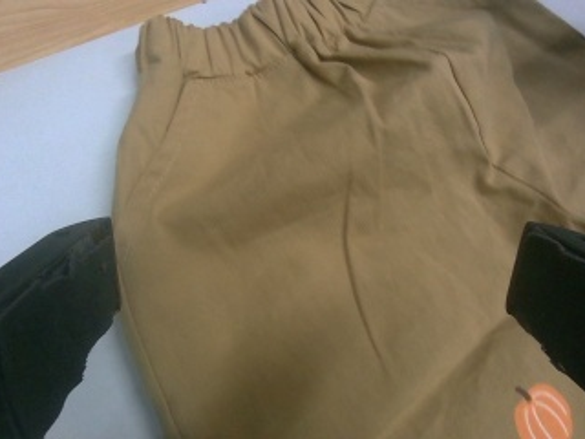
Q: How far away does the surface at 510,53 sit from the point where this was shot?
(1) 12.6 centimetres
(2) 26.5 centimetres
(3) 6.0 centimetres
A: (2)
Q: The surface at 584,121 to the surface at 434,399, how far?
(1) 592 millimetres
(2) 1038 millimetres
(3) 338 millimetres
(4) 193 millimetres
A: (4)
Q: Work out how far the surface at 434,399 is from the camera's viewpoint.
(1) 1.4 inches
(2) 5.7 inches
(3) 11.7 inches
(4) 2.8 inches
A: (2)
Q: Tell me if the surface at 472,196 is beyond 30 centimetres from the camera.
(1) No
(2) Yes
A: (1)
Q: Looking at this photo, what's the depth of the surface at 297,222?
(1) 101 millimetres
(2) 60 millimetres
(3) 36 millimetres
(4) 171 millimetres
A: (4)
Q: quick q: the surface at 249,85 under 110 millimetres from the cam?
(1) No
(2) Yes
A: (1)
